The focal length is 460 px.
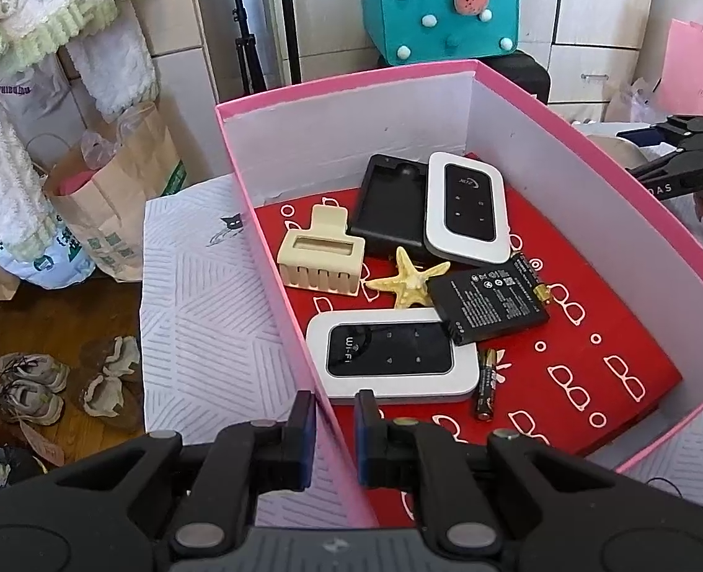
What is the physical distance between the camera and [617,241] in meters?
0.250

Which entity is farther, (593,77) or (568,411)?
(593,77)

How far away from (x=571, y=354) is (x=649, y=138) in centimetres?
29.3

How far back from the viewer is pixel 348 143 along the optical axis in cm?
33.8

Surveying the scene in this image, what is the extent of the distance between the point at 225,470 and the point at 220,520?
1.5 centimetres

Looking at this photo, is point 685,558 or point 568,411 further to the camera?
point 568,411

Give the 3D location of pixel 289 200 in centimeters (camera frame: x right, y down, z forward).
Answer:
(-4.7, -6.6, 34.9)

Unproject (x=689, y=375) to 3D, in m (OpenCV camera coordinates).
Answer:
(0.193, 0.049, 0.208)

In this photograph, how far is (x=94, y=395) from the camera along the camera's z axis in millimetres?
940

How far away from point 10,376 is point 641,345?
50.26 inches

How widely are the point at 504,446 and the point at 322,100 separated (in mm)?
281

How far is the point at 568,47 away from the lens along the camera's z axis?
1.035m

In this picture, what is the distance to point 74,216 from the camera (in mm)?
826

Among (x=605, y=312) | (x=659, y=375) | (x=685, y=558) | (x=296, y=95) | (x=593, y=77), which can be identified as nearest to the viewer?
(x=685, y=558)

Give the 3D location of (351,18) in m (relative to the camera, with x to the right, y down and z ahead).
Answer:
(0.005, -0.590, 0.904)

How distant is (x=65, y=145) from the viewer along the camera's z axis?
1073 millimetres

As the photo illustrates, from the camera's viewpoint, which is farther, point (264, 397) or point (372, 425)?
point (264, 397)

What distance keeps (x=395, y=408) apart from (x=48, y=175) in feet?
3.219

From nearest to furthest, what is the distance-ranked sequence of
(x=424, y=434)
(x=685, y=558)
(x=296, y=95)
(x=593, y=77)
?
1. (x=685, y=558)
2. (x=424, y=434)
3. (x=296, y=95)
4. (x=593, y=77)

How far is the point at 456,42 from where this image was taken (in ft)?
2.677

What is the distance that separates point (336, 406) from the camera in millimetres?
245

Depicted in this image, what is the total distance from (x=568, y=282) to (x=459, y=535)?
0.846 feet

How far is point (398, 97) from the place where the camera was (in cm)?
32.7
